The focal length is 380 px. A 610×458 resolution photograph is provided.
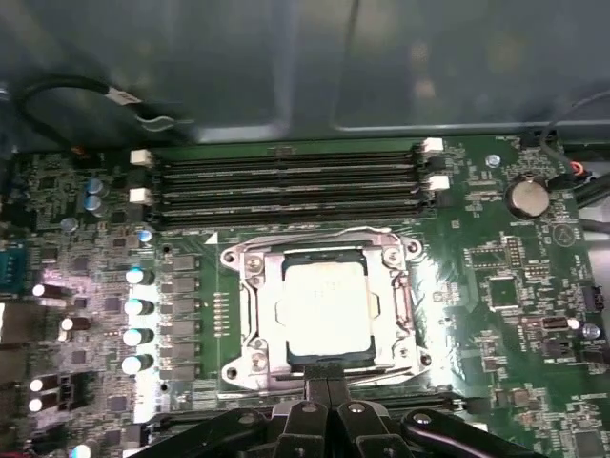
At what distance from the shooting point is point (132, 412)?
174 mm

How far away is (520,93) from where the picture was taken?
7.08 inches

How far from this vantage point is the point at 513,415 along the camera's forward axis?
18.1 cm

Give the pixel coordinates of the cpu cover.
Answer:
(405, 296)

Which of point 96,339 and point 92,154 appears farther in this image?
point 92,154

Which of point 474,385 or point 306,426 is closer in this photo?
point 306,426

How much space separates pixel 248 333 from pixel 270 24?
0.132 m

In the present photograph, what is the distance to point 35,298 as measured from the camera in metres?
0.184

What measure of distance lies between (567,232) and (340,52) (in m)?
0.158

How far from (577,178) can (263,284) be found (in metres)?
0.170

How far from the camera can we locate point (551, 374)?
0.610 feet

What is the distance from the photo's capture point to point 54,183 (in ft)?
0.646

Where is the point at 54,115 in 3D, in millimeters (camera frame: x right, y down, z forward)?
(-111, -52, 167)

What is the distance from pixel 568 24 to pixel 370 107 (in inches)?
3.19

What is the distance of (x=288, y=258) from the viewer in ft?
0.621

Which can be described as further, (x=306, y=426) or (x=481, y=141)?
(x=481, y=141)

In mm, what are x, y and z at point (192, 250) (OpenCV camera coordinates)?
(-56, 9, 192)

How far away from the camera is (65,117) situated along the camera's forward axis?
171mm
